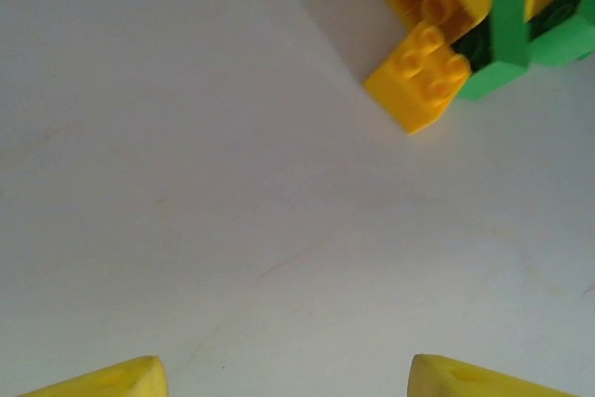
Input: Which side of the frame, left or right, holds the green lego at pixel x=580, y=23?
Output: Right
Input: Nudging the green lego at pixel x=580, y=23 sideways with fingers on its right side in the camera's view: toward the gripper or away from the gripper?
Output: Toward the gripper
